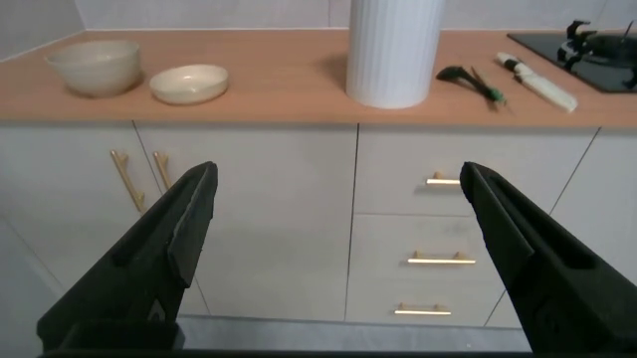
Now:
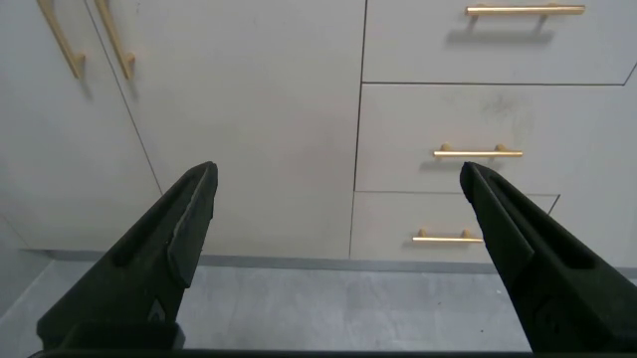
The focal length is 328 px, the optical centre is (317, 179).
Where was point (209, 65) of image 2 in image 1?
[238, 201]
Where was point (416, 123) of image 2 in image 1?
[394, 239]
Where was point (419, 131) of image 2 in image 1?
[397, 243]
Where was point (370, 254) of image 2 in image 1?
[362, 317]
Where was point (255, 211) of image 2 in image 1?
[270, 287]
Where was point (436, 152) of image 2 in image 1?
[410, 259]
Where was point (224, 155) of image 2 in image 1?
[247, 253]
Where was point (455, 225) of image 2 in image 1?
[429, 299]
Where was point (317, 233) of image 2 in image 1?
[319, 302]
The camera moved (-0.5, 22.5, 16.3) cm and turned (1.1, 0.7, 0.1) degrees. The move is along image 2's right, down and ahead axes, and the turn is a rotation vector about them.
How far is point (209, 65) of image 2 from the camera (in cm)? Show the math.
Same point in image 1: (238, 201)
Lens distortion: small
Without the rotation = (238, 201) rotated by (-1.1, -0.7, -0.1) degrees = (234, 208)
Shift in y = 208 − 65 = 143 px
Pixels from centre = 208 − 179 = 29 px
Depth = (focal length × move down − pixels from centre × move ahead) / shift = (328 × 22.5 − 29 × 16.3) / 143 = (7380 − 472.7) / 143 = 6907.3 / 143 = 48.3 cm
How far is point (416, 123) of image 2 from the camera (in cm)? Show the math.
Same point in image 1: (394, 239)
Lens distortion: small
Without the rotation = (394, 239) rotated by (-1.1, -0.7, -0.1) degrees = (390, 245)
Shift in y = 245 − 123 = 122 px
Pixels from centre = 245 − 179 = 66 px
Depth = (focal length × move down − pixels from centre × move ahead) / shift = (328 × 22.5 − 66 × 16.3) / 122 = (7380 − 1075.8) / 122 = 6304.2 / 122 = 51.7 cm
